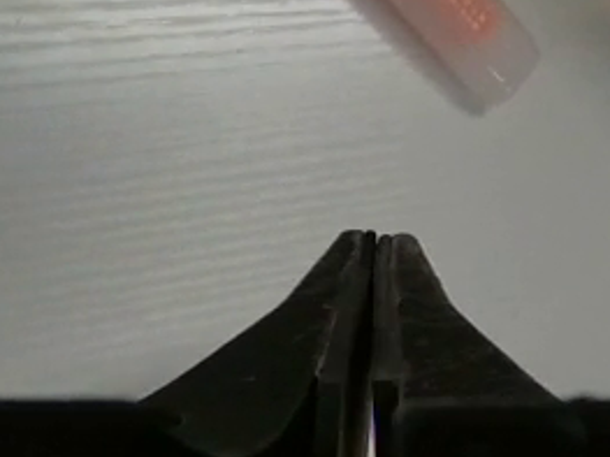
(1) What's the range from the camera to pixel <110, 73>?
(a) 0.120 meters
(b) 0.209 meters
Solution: (b)
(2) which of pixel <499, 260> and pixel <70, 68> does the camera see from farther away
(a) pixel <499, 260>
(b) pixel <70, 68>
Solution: (a)
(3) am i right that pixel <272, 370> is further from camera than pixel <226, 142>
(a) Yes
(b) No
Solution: (b)
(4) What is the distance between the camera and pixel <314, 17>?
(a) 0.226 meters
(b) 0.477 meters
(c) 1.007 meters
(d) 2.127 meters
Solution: (a)
